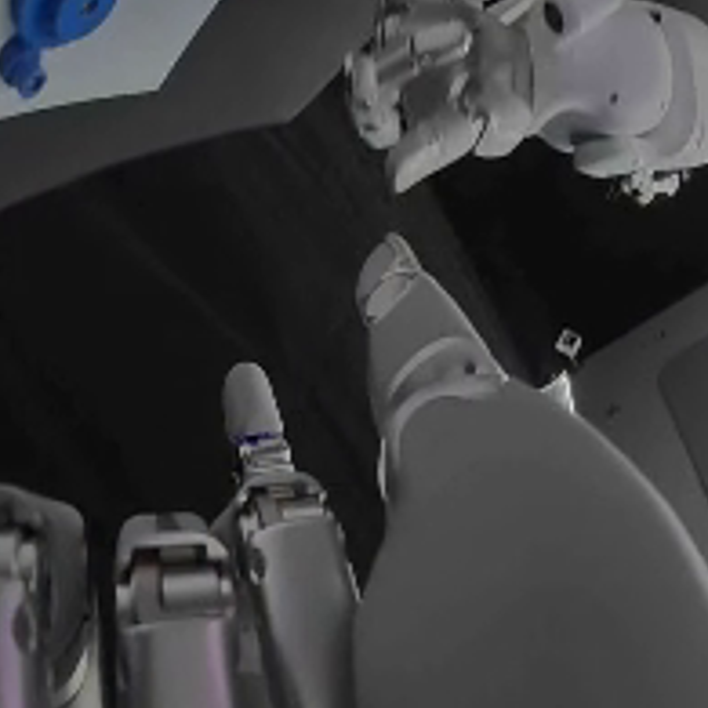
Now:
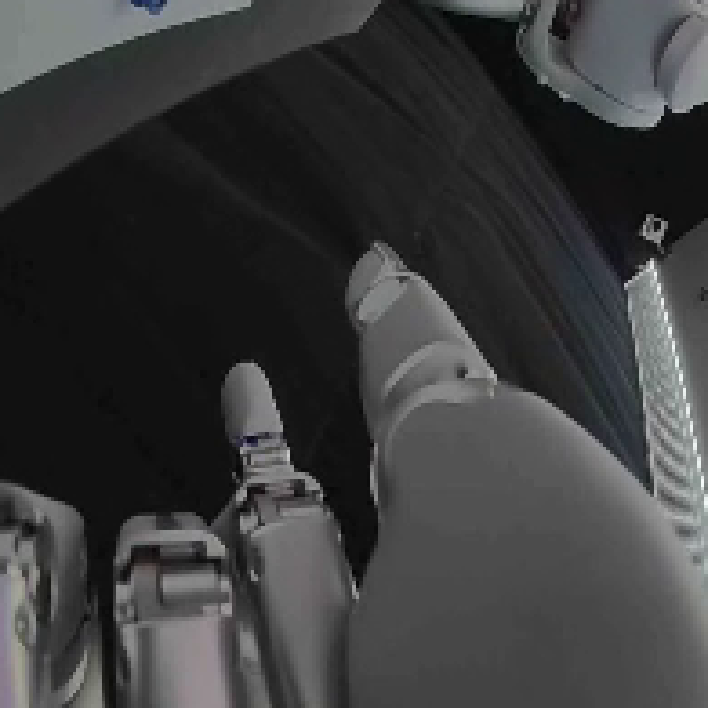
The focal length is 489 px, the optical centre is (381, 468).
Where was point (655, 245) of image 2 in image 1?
[569, 358]
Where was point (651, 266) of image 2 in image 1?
[564, 378]
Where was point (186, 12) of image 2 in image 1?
[76, 93]
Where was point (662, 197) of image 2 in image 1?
[578, 315]
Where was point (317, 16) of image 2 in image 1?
[242, 102]
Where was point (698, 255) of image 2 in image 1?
[609, 373]
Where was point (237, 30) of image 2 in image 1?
[142, 112]
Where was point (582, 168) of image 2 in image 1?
[504, 278]
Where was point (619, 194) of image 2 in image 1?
[537, 307]
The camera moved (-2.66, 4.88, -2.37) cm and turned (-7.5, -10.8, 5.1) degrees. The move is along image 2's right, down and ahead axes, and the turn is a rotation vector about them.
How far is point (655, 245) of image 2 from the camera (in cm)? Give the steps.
Match in image 1: (569, 358)
Lens distortion: too large to triangulate
Depth ≈ 281.1 cm
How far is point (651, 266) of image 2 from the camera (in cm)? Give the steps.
Match in image 1: (564, 378)
Lens distortion: too large to triangulate
Depth ≈ 286.9 cm
